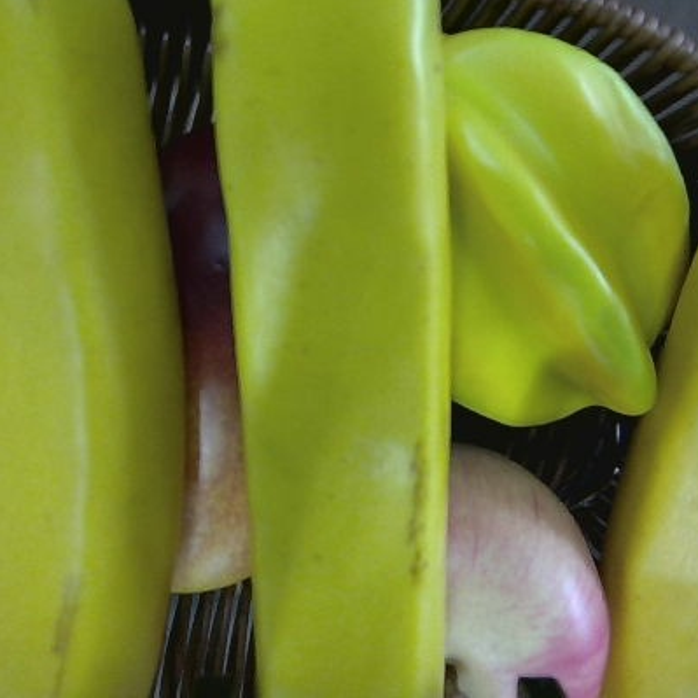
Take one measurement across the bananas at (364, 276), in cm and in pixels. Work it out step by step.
Physical span ≈ 3.5 cm
Endpoints: (232, 282), (450, 273)
Span in the image = √((450 - 232)² + (282 - 273)²) = 218 px
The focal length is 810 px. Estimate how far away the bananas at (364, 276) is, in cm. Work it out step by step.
Depth = focal length · physical span / span in the image = 810 · 3.5 / 218 = 13.0 cm
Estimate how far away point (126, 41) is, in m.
0.131
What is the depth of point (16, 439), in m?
0.139
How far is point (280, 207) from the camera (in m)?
0.123
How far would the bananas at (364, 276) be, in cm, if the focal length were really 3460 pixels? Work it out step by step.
Depth = focal length · physical span / span in the image = 3460 · 3.5 / 218 = 55.6 cm
